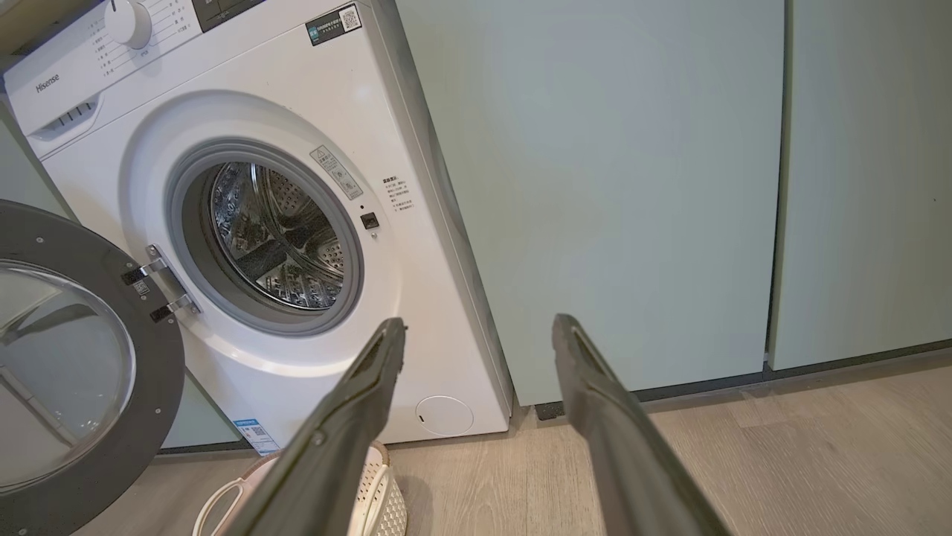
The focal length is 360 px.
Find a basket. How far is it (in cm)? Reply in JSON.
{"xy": [372, 511], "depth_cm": 48.9}
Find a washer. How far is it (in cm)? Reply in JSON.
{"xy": [226, 125], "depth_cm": 49.0}
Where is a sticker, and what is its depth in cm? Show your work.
Location: (322, 155)
Endpoints: (316, 149), (358, 195)
Apparent size = sqrt((358 - 316)^2 + (195 - 149)^2) = 62 px
Actual size: about 8.2 cm
Distance from the camera = focal length * actual size / apparent size = 360 * 8.2 / 62 = 47.6 cm
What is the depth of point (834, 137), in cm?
43.0
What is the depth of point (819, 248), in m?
0.492
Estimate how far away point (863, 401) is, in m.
0.576
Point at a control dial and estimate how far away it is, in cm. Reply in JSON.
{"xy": [120, 28], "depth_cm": 42.8}
